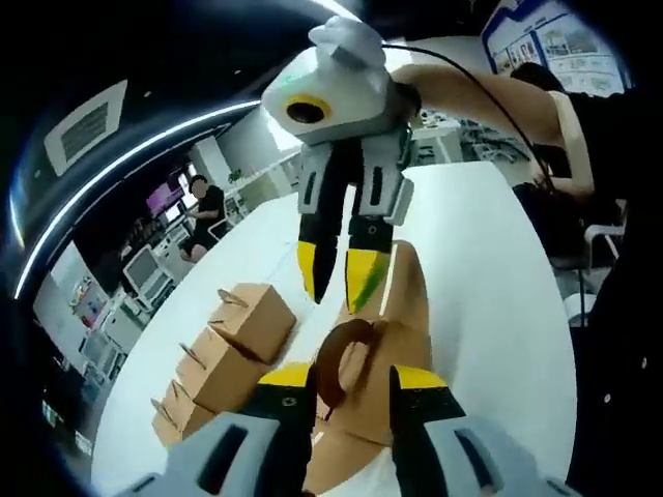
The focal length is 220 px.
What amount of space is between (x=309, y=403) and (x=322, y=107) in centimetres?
14.9

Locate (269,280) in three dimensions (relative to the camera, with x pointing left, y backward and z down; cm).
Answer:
(18.0, -48.5, 3.2)

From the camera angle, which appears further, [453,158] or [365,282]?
[453,158]

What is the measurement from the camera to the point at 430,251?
0.370 m

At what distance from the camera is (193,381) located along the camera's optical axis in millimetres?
203

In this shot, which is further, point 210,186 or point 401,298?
point 210,186

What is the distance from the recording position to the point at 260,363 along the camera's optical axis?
30.0 cm

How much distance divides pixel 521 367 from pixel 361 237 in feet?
0.746

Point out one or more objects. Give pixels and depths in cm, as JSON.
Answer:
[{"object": "paper box", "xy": [399, 311], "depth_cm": 17.6}]

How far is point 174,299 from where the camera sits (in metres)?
0.654

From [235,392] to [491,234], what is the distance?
0.492 metres

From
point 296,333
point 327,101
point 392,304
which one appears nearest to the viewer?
point 327,101

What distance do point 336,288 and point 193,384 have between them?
0.923ft

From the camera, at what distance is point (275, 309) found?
0.313 metres

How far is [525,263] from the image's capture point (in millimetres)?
263

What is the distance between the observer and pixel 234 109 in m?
3.424

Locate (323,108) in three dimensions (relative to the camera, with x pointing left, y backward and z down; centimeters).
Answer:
(1.4, -10.1, -9.0)

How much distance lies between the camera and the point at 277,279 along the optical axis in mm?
476
